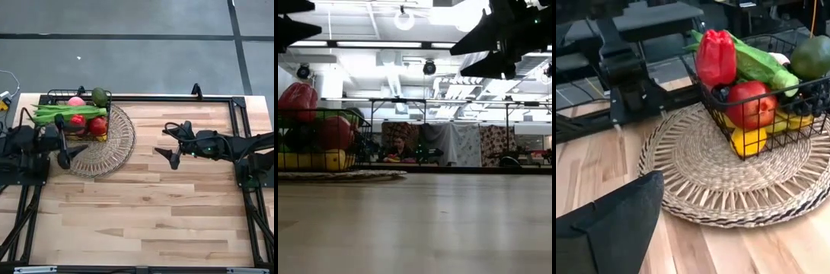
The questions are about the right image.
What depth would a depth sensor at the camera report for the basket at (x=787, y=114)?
16.2 inches

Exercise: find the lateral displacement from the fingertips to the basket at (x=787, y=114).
right 3.3 inches

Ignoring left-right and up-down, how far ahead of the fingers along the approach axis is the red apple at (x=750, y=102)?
10.0 inches

